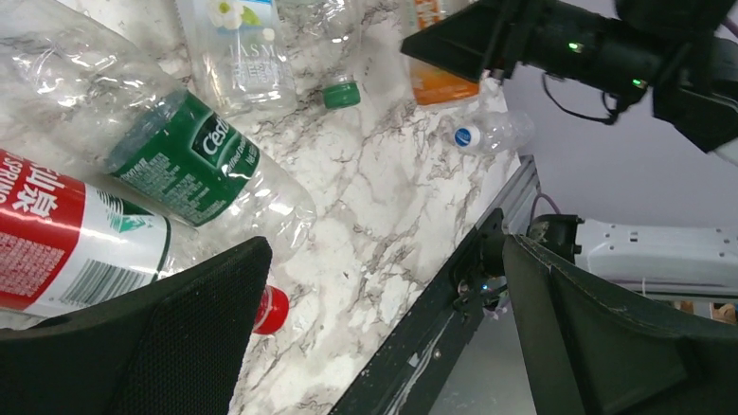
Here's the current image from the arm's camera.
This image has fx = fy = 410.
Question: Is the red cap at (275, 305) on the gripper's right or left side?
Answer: left

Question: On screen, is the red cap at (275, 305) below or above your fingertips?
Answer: below

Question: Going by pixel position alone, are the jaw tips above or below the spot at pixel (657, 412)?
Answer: above

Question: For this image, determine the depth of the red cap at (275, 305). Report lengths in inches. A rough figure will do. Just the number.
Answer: 11

